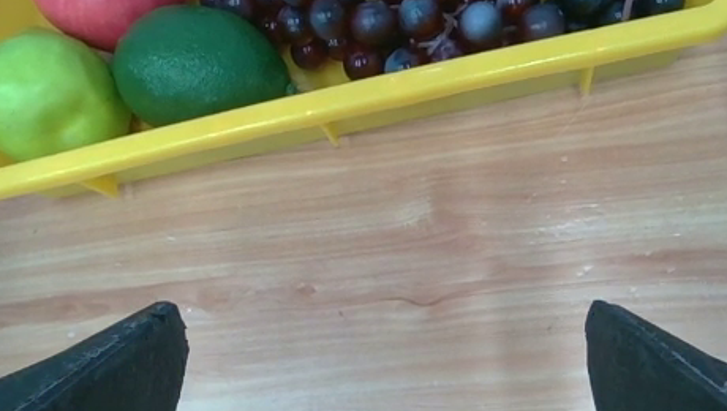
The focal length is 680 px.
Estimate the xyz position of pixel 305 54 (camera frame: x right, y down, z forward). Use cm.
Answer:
(-2.9, -7.6, 34.6)

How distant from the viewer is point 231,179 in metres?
0.37

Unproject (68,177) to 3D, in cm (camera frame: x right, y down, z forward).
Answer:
(-13.6, -1.3, 31.8)

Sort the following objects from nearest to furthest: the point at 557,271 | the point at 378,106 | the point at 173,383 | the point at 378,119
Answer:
the point at 173,383 → the point at 378,106 → the point at 557,271 → the point at 378,119

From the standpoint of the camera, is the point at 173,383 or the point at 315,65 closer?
the point at 173,383

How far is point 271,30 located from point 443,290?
0.511ft

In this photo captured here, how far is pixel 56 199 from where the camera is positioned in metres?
0.39

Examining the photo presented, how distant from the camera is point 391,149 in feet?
1.15

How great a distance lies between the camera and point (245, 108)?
0.30 metres

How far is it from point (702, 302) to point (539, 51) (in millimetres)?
136

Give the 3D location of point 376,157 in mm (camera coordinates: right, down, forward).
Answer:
(7, -24, 351)

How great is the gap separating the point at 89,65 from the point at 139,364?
24.9 cm

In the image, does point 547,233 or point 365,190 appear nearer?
point 547,233

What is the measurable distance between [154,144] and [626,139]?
0.22m

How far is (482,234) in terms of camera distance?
0.33 meters

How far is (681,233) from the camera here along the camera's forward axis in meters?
0.31

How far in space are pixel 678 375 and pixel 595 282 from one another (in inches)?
8.75

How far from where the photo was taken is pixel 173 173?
0.37 meters

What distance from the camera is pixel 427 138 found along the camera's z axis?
1.138 feet

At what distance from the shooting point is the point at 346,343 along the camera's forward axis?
330 millimetres

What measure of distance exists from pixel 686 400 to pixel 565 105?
25.8 cm

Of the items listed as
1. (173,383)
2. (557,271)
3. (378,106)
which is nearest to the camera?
(173,383)

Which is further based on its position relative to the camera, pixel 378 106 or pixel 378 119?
pixel 378 119
